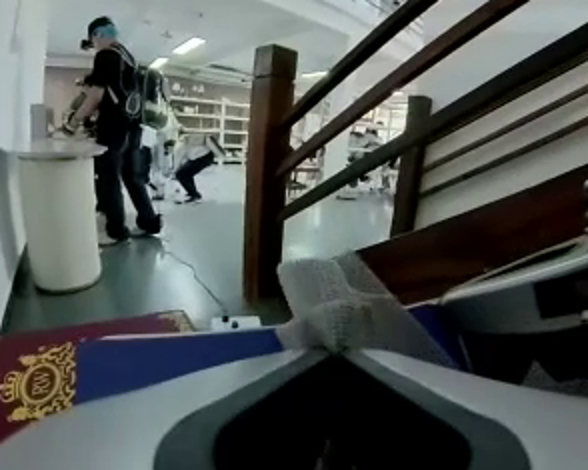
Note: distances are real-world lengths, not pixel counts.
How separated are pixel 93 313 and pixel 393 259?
4.601 feet

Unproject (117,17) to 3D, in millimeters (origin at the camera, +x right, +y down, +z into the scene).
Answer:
(-2729, -3116, 3517)

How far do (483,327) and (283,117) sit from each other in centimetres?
130.5

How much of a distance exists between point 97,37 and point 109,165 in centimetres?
92.9

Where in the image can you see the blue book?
(183, 361)

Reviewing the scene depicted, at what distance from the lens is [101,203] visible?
81.91 inches

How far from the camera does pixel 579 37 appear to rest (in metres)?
0.416

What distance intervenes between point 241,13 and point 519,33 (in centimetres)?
334.6

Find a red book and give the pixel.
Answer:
[25,381]

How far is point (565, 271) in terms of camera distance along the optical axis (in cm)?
10.9

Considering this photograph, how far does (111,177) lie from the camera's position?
6.613 ft

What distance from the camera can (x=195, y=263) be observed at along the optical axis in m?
2.068

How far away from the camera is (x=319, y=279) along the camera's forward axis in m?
0.120

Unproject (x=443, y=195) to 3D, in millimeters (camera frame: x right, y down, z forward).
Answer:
(1167, -300, 2174)

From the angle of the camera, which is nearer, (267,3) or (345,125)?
(345,125)

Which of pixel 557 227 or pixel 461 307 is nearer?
pixel 461 307

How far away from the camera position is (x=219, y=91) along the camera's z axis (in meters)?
5.677

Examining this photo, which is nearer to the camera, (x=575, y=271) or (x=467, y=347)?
(x=575, y=271)

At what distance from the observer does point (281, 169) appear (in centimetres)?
135.5
